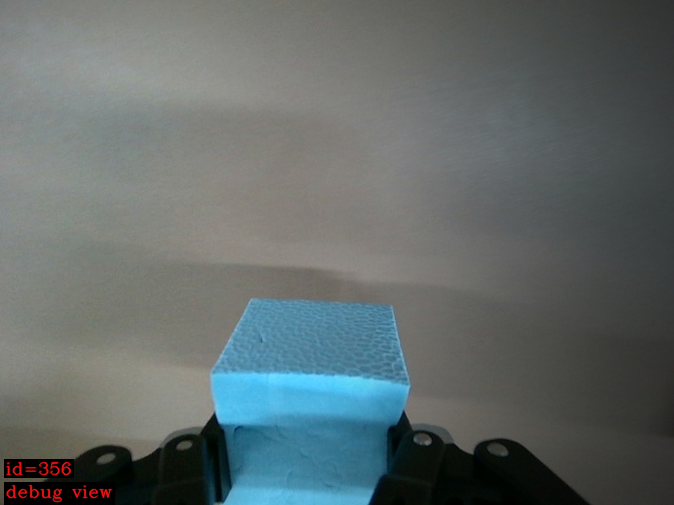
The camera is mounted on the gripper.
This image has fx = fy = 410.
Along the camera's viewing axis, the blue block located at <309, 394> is 12 cm out.
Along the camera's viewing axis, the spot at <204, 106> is 20 cm out.
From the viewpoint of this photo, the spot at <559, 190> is 21 cm away.
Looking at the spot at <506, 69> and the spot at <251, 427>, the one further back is the spot at <506, 69>.
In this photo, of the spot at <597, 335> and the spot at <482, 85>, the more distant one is the spot at <597, 335>.
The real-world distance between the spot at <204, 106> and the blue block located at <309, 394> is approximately 15 cm.
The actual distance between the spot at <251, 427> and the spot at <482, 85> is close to 18 cm.
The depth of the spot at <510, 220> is 22 cm.
